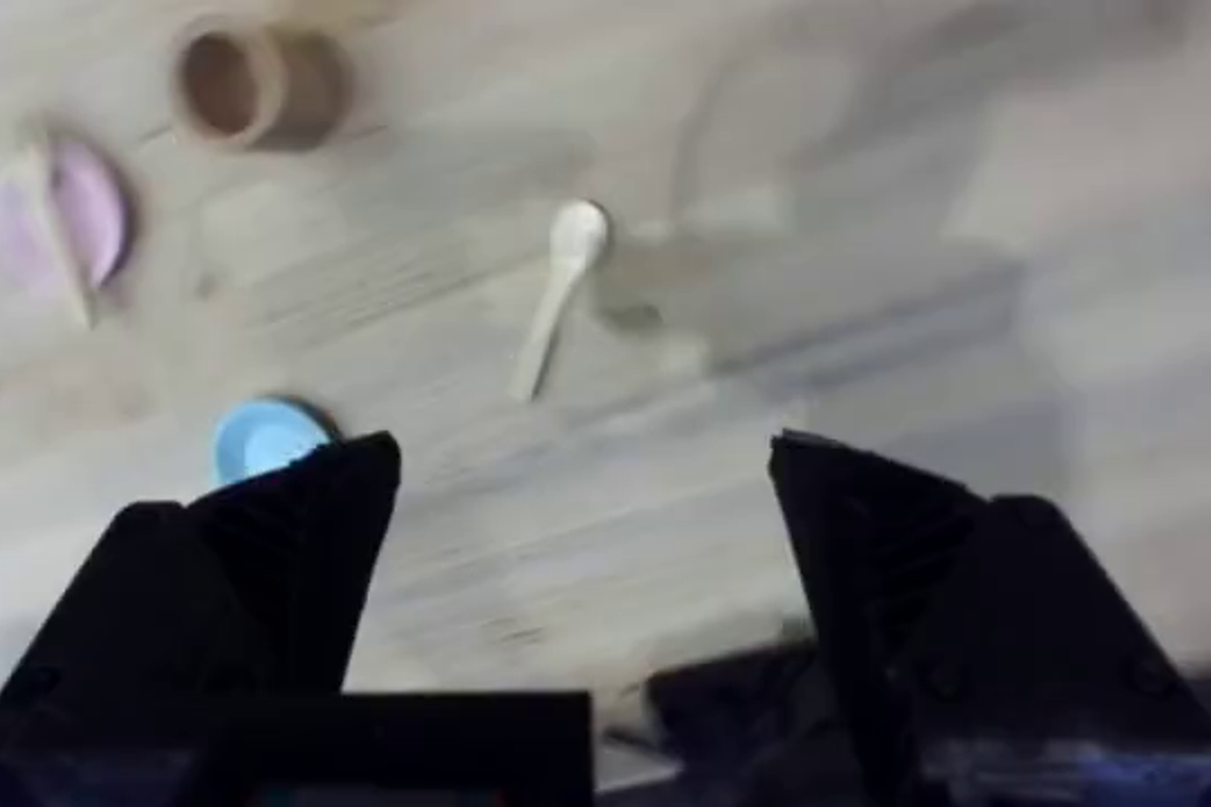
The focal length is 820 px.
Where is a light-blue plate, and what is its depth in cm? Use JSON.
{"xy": [270, 433], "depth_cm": 46.9}
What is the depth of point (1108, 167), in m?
0.365
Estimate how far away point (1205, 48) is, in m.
0.348
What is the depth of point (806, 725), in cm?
43.8
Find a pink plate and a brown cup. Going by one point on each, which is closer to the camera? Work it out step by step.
Pink plate: pixel (90, 205), depth ≈ 45.0 cm
Brown cup: pixel (281, 119), depth ≈ 37.5 cm
Comparison: 37.5 < 45.0
Closer to the camera: brown cup
